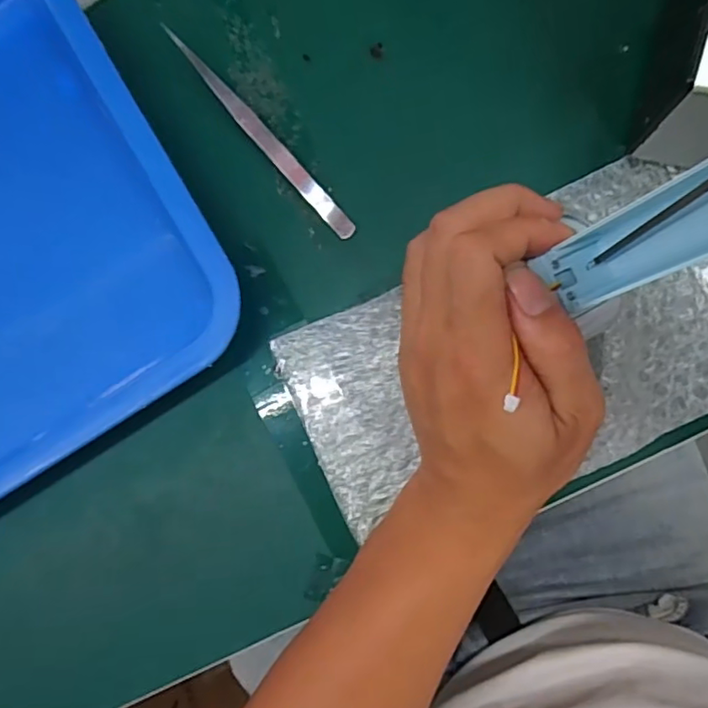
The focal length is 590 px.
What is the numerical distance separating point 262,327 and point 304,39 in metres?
0.151

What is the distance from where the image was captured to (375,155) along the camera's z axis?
30.2 cm

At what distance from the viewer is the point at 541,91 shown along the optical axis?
0.292 meters

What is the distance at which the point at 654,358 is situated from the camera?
0.912ft

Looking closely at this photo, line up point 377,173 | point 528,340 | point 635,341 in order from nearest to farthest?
point 528,340 < point 635,341 < point 377,173

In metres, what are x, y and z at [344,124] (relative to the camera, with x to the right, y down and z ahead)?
(-0.005, -0.118, 0.305)

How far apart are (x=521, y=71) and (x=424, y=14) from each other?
0.188 feet

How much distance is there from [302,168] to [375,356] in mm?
103

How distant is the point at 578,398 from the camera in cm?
21.2

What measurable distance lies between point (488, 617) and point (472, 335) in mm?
261

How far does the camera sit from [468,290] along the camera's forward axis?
20.5cm

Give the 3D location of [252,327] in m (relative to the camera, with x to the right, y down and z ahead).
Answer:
(-0.054, -0.014, 0.314)

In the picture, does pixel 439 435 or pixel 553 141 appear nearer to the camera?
pixel 439 435

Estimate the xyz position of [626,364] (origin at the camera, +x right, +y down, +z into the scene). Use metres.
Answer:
(0.124, 0.005, 0.271)

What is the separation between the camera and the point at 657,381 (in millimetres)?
278

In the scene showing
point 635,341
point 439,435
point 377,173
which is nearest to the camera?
point 439,435

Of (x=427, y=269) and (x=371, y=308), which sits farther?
(x=371, y=308)

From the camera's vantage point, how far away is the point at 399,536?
0.260 metres

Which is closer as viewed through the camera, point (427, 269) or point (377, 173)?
point (427, 269)

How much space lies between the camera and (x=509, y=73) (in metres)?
0.295

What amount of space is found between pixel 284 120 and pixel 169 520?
0.221 meters

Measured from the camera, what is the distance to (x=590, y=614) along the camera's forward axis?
14.78 inches

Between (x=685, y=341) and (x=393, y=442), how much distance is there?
145mm
